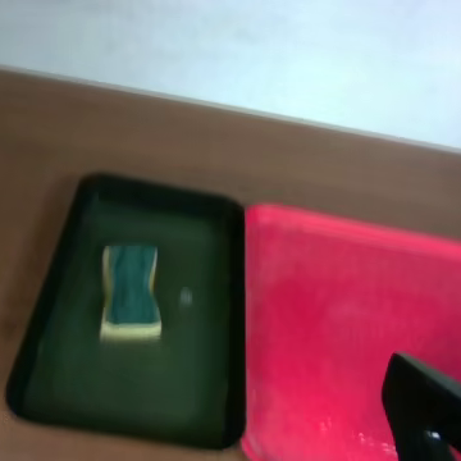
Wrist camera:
the dark tray at (156, 389) measured width: 19 cm
depth reading for the sponge at (131, 320): 37 cm
